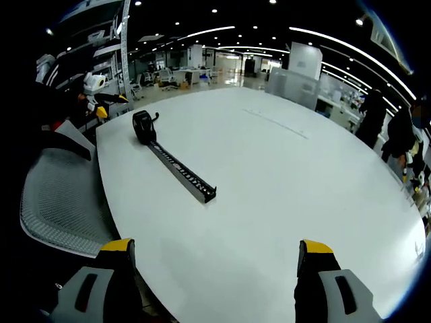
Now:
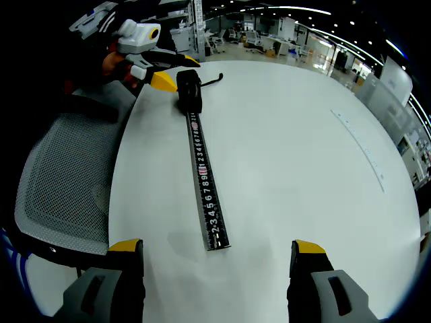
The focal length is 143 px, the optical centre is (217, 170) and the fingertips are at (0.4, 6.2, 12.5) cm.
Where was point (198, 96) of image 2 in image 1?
[152, 129]
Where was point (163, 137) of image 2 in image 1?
[136, 161]
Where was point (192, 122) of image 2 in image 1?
[154, 146]
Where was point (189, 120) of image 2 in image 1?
[151, 146]
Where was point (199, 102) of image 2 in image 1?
[154, 134]
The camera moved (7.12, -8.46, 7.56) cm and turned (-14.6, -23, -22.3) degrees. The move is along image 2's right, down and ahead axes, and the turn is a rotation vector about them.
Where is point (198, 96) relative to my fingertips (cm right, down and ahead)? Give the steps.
In image 1: (152, 129)
Lens distortion: too large to triangulate
Depth by eye ≈ 25.9 cm
Right of the camera ≈ -3.8 cm
Down from the camera ≈ -15.0 cm
From the fingertips = (right, down, depth) - fingertips = (-3.8, -15.0, 25.9) - (0.4, 6.2, 12.5) = (-4.2, -21.2, 13.4) cm
Between the fingers? no
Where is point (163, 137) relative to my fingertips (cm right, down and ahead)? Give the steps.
In image 1: (136, 161)
Lens distortion: too large to triangulate
Depth by eye ≈ 24.3 cm
Right of the camera ≈ -9.7 cm
Down from the camera ≈ -6.1 cm
From the fingertips = (right, down, depth) - fingertips = (-9.7, -6.1, 24.3) - (0.4, 6.2, 12.5) = (-10.1, -12.3, 11.8) cm
Between the fingers? no
